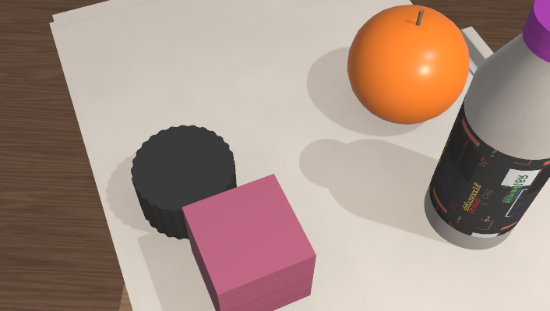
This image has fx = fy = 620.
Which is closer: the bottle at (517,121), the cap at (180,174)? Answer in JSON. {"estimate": "bottle"}
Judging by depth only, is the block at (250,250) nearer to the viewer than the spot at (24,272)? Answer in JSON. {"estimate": true}
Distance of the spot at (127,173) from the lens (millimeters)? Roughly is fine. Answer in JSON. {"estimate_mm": 369}
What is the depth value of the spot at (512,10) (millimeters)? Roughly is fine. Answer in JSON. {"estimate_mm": 2362}
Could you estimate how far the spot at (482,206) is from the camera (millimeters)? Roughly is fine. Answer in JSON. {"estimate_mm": 307}
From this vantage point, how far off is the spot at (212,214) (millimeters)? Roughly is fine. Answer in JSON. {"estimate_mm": 299}
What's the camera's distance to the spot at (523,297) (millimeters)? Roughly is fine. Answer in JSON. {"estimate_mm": 328}
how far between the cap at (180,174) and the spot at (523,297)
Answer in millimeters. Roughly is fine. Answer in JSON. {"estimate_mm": 192}
